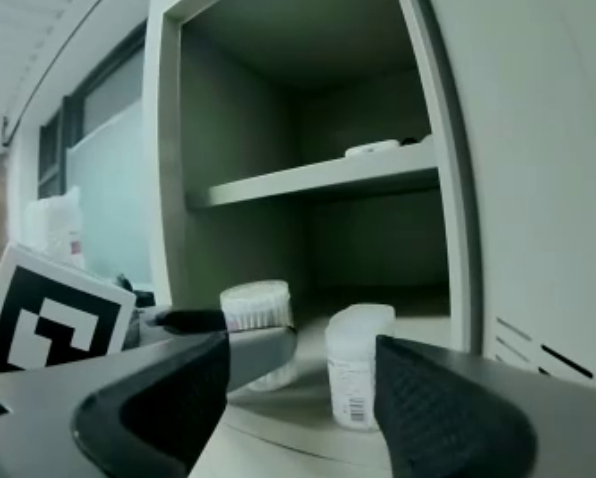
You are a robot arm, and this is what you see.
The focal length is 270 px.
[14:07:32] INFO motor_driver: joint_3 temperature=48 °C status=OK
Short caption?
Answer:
Gripper reaching toward containers in a cabinet
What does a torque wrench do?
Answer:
It tightens a bolt or nut to a chosen torque, which helps avoid over-tightening.
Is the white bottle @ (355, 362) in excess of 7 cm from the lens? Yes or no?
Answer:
yes
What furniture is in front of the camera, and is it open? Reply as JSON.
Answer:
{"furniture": "cabinet", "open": true}
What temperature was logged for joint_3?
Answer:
The log gives joint_3 a temperature of 48 °C.
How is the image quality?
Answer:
The image is rather soft and blurry, with a greenish tint and a dark area inside the cabinet.
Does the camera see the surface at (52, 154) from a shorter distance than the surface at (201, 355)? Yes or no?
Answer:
no
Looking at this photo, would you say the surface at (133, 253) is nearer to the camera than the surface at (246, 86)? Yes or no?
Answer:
no
